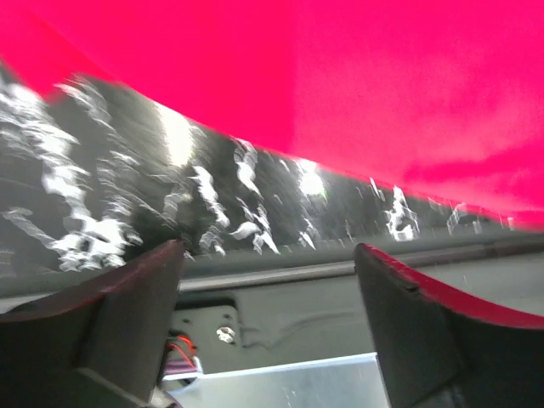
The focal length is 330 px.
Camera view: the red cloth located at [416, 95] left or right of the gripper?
right
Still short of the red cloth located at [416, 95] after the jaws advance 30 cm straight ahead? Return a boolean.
false
